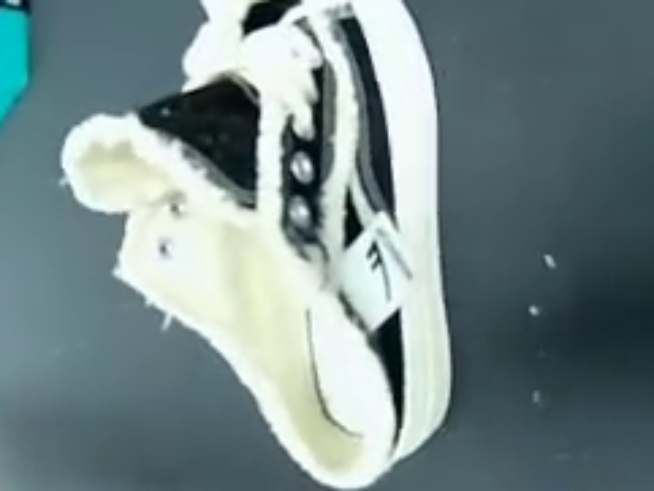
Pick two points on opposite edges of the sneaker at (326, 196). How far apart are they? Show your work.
True span ≈ 15.0 cm
Opposite edges: (190, 327), (433, 94)
Span in pixels = √((433 − 190)² + (327 − 94)²) = 337 px
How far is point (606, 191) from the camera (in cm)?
21.7
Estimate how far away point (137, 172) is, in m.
0.20
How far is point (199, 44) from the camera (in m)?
0.22
